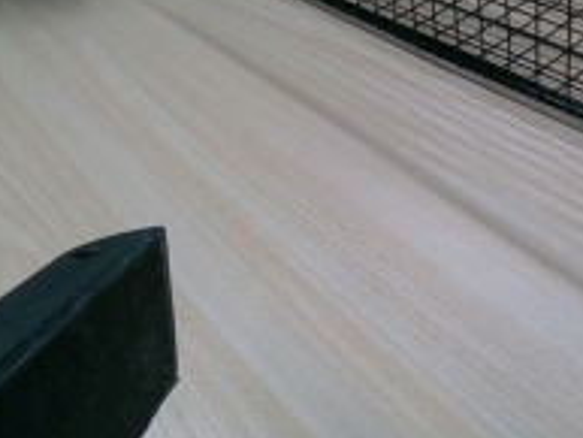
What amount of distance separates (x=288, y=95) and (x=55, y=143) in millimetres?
101

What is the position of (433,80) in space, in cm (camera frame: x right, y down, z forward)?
(5.6, -5.5, 25.5)

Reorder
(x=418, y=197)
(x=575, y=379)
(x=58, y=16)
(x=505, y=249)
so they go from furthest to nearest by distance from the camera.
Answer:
(x=58, y=16) → (x=418, y=197) → (x=505, y=249) → (x=575, y=379)

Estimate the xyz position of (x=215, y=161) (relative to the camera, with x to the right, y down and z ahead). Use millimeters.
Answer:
(-27, -22, 258)

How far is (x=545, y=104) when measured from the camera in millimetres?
215

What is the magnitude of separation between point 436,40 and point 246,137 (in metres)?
0.085

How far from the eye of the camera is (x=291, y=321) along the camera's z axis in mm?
193

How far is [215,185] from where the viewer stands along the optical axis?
247 millimetres

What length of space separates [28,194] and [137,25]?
12.6cm

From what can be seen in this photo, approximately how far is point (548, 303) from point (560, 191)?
1.71 inches

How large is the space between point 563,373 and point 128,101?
0.225 metres

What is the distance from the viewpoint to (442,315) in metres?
0.178

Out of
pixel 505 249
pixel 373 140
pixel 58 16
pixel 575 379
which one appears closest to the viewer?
pixel 575 379

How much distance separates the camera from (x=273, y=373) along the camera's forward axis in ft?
0.600

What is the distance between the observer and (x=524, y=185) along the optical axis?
0.658 feet

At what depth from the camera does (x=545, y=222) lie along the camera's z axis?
0.188 metres

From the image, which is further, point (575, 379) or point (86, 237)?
point (86, 237)

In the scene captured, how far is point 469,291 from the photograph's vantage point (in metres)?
0.180

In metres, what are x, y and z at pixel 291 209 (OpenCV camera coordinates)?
(0.001, -0.003, 0.226)

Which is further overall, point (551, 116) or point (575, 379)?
point (551, 116)

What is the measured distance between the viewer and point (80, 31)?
376mm

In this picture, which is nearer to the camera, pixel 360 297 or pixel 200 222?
pixel 360 297

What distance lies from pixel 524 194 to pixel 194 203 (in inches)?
4.53
